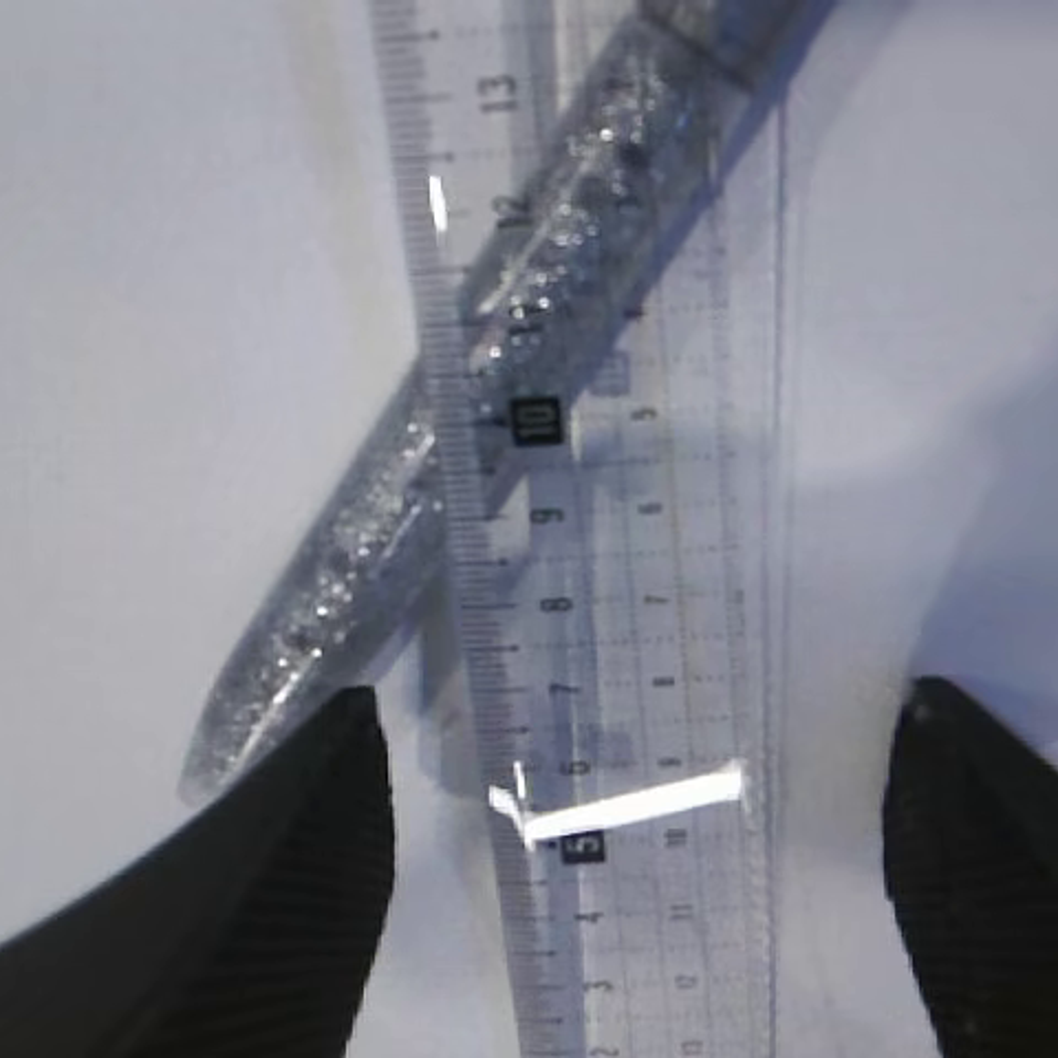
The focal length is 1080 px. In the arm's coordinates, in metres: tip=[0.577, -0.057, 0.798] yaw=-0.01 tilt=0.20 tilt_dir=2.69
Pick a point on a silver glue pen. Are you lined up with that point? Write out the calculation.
Silver glue pen: at (386, 512)
Where the gripper would land: (635, 709)
Error right in the image ≈ -0.027 m
Error up in the image ≈ 0.023 m
Image right, in the arm's axes = (cos(yaw), sin(yaw)) = (cos(-0.01), sin(-0.01)) = (1.000, -0.010)
Image up, in the arm's axes = (-sin(yaw), cos(yaw)) = (0.010, 1.000)
Move = error right · image right + error up · image up = -0.027 · (1.000, -0.010) + 0.023 · (0.010, 1.000) = (-0.027, 0.023) m
New position = tip + move = (0.577, -0.057) + (-0.027, 0.023) = (0.550, -0.034) m
Length of the move = √((-0.027)² + 0.023²) = 0.035 m
Lined up (within 0.02 m)? 0.035 ≥ 0.02, so no
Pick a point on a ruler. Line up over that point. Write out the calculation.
Ruler: at (684, 730)
Where the gripper would land: (635, 709)
Error right in the image ≈ 0.005 m
Error up in the image ≈ -0.003 m
Image right, in the arm's axes = (cos(yaw), sin(yaw)) = (cos(-0.01), sin(-0.01)) = (1.000, -0.010)
Image up, in the arm's axes = (-sin(yaw), cos(yaw)) = (0.010, 1.000)
Move = error right · image right + error up · image up = 0.005 · (1.000, -0.010) + (-0.003) · (0.010, 1.000) = (0.005, -0.003) m
New position = tip + move = (0.577, -0.057) + (0.005, -0.003) = (0.582, -0.060) m
Length of the move = √(0.005² + (-0.003)²) = 0.006 m
Lined up before the move (within 0.02 m)? 0.006 < 0.02, so yes
